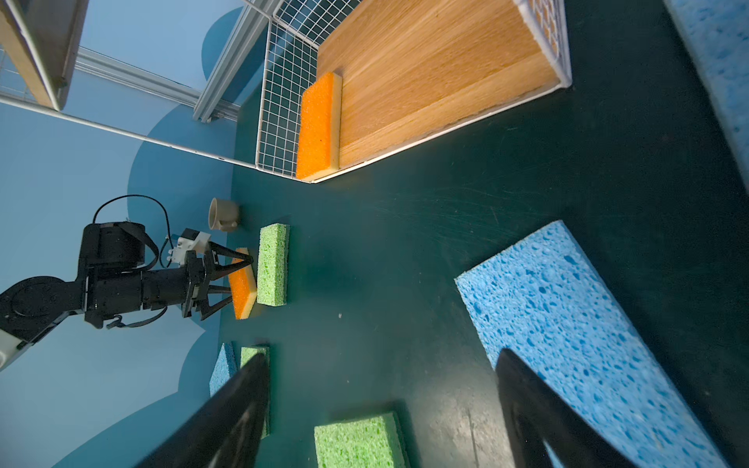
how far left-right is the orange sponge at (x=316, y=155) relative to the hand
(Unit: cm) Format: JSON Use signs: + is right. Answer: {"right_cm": -7.0}
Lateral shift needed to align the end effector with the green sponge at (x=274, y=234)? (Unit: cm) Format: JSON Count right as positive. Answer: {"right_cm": -15.6}
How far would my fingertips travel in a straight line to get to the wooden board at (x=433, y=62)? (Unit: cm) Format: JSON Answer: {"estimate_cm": 22.5}
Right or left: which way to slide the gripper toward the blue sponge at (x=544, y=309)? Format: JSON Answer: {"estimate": "right"}
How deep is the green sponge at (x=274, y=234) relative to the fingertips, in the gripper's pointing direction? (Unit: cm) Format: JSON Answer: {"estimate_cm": 29.4}
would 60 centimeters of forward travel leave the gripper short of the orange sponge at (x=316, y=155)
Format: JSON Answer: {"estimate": false}
